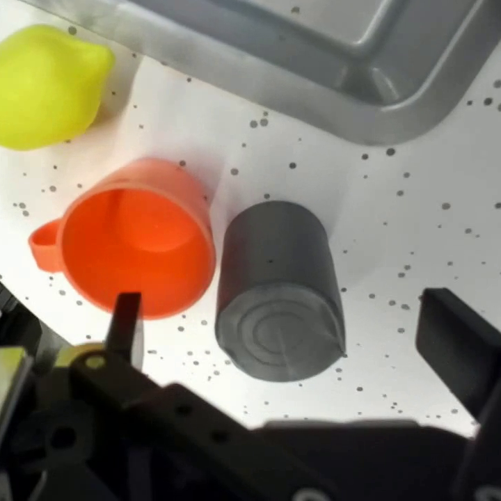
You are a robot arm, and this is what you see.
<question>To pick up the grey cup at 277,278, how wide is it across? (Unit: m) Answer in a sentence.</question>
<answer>The grey cup at 277,278 is approximately 0.040 m in width.</answer>
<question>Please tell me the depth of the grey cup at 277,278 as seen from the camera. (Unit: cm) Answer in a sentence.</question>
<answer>The depth of the grey cup at 277,278 is 16.2 cm.</answer>
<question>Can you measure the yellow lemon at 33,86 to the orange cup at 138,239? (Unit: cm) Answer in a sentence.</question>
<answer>The actual distance between the yellow lemon at 33,86 and the orange cup at 138,239 is close to 8.0 cm.</answer>
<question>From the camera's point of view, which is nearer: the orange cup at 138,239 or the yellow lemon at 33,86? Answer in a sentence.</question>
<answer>In the comparison between the orange cup at 138,239 and the yellow lemon at 33,86, the closer to the camera is the yellow lemon.</answer>
